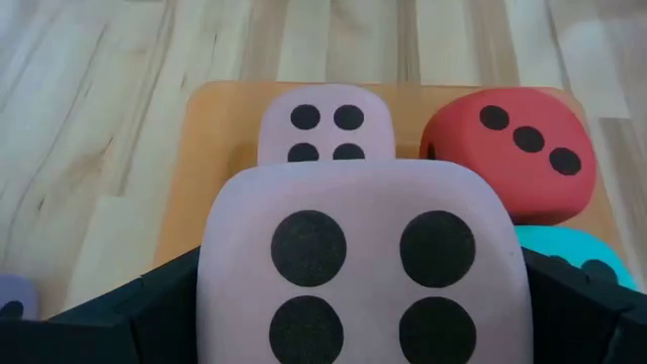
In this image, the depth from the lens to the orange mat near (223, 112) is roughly 23.8 cm.
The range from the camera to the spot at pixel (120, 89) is 30.1 cm.
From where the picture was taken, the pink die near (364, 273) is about 7.4 cm away.
